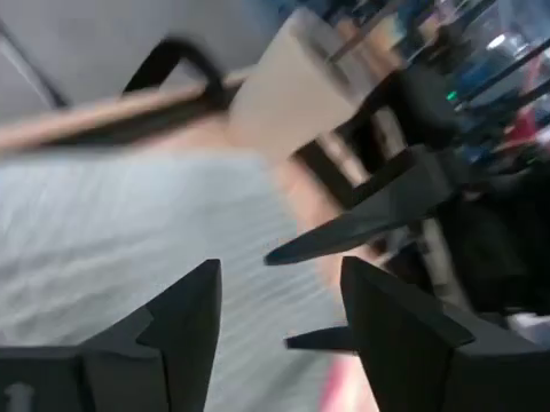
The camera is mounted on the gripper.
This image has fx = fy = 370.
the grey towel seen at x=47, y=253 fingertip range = 17.9 centimetres
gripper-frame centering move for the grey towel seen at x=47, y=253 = left 13.3 centimetres / down 4.8 centimetres
